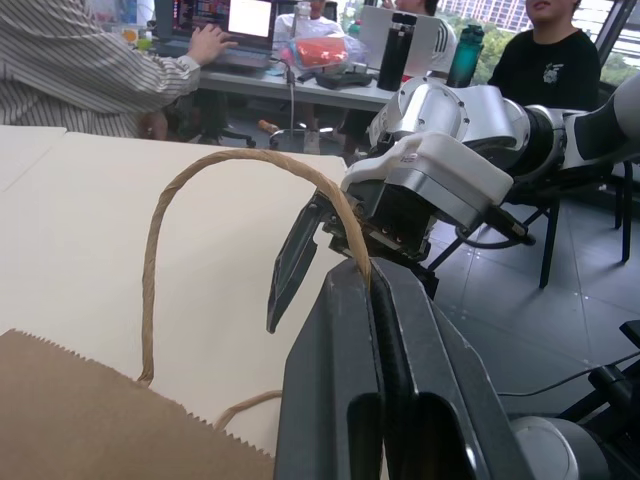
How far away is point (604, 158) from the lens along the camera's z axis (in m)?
0.311

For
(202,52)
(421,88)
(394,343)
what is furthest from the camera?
(202,52)

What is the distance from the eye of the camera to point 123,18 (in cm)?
113.5

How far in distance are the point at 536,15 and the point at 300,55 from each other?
712 millimetres

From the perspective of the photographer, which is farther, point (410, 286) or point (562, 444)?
point (562, 444)

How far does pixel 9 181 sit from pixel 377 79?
97.7 centimetres

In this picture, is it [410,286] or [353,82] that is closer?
[410,286]

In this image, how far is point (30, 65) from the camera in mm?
750

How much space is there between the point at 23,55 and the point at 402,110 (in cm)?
82.9

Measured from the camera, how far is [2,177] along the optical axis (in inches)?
18.14

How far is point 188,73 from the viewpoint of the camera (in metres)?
0.888

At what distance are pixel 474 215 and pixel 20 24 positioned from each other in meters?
0.904

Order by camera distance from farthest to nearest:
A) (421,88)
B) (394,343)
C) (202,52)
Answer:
(202,52)
(421,88)
(394,343)

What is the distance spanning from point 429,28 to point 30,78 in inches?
39.63

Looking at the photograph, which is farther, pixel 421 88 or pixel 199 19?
pixel 199 19

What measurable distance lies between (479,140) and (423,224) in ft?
0.386

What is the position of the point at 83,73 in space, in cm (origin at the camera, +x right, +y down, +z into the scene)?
(-48.6, -34.9, 79.9)

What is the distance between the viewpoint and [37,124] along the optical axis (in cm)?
74.8

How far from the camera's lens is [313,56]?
3.403 ft

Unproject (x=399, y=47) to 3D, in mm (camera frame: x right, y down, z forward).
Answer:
(215, -514, 1024)

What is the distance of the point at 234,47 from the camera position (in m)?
1.048

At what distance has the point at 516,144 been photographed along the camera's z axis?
0.287 meters

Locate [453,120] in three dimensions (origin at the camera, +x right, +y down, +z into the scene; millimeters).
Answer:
(93, -84, 268)
